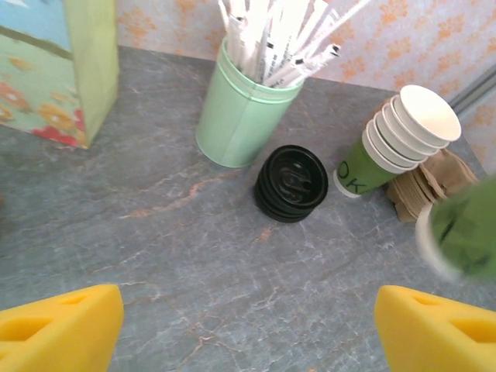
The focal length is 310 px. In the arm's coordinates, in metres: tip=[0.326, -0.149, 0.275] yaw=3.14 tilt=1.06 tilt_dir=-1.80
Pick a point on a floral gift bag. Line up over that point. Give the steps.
Floral gift bag: at (59, 67)
Going straight down, the gripper lands at: (157, 353)
Error right in the image: about -0.139 m
Error up in the image: about 0.232 m
Image right, in the arm's axes = (cos(yaw), sin(yaw)) = (cos(3.14), sin(3.14)) = (-1.000, 0.002)
Image up, in the arm's axes = (-sin(yaw), cos(yaw)) = (-0.002, -1.000)
Move = error right * image right + error up * image up = -0.139 * (-1.000, 0.002) + 0.232 * (-0.002, -1.000) = (0.139, -0.232) m
Target = tip + move = (0.326, -0.149) + (0.139, -0.232) = (0.465, -0.381) m
Distance to move = sqrt(0.139^2 + (-0.232)^2) = 0.270 m
Lined up to begin with (within 0.02 m)? 0.270 >= 0.02, so no
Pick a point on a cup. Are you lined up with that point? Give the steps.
Cup: at (243, 110)
Going straight down, the gripper lands at: (157, 353)
Error right in the image: about 0.051 m
Error up in the image: about 0.243 m
Image right, in the arm's axes = (cos(yaw), sin(yaw)) = (cos(3.14), sin(3.14)) = (-1.000, 0.002)
Image up, in the arm's axes = (-sin(yaw), cos(yaw)) = (-0.002, -1.000)
Move = error right * image right + error up * image up = 0.051 * (-1.000, 0.002) + 0.243 * (-0.002, -1.000) = (-0.051, -0.243) m
Target = tip + move = (0.326, -0.149) + (-0.051, -0.243) = (0.275, -0.392) m
Distance to move = sqrt((-0.051)^2 + (-0.243)^2) = 0.248 m
Lined up (within 0.02 m)? 0.248 >= 0.02, so no
